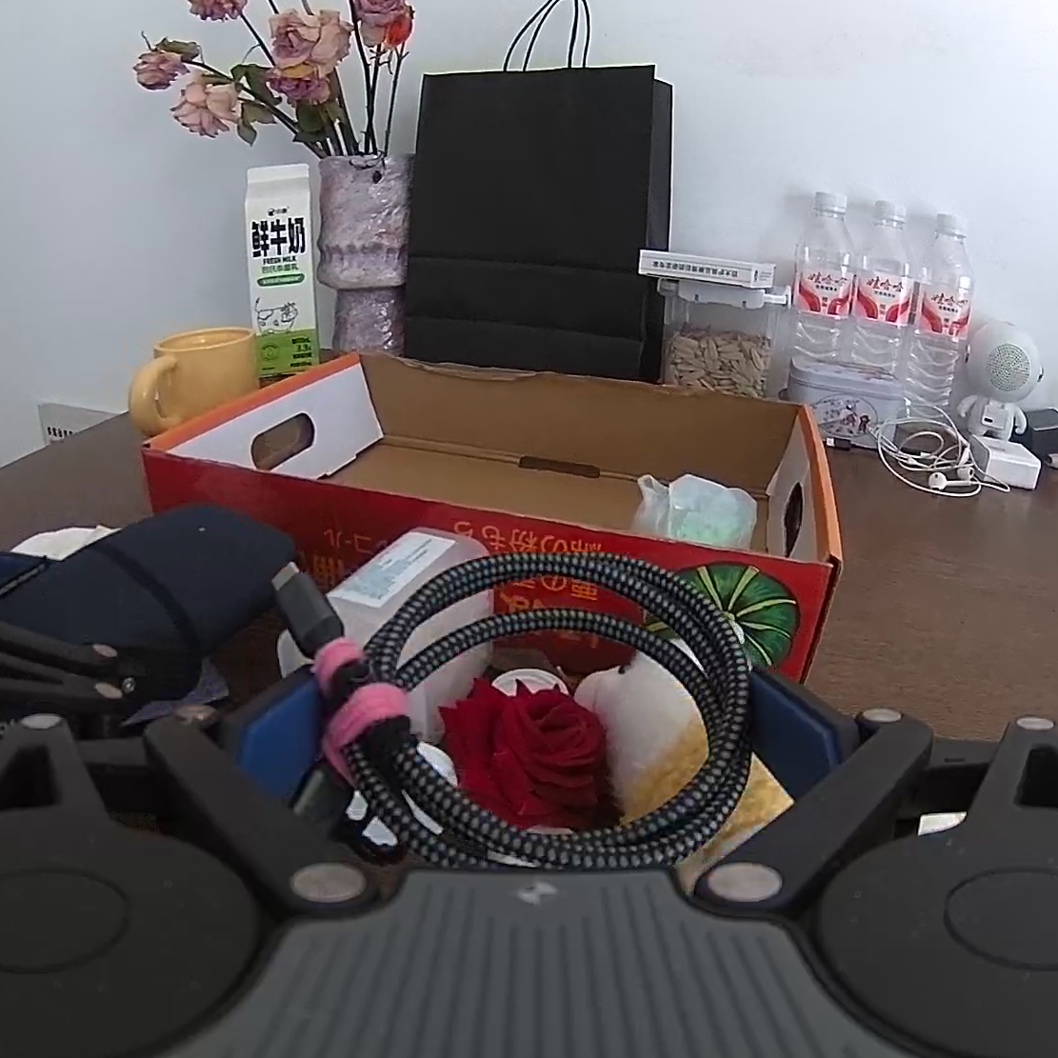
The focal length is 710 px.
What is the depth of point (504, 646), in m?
0.29
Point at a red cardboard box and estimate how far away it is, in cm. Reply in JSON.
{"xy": [349, 453], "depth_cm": 49.7}
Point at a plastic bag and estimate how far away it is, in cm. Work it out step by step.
Pixel: (693, 509)
Endpoints: (642, 499), (755, 519)
Apparent span = √((755 - 642)² + (519 - 499)²) = 115 px
Actual span ≈ 5.4 cm
Distance from the camera = focal length · actual span / apparent span = 710 · 5.4 / 115 = 33.3 cm
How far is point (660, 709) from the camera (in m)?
0.20
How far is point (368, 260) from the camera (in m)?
0.71
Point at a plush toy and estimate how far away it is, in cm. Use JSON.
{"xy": [657, 737], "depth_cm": 19.3}
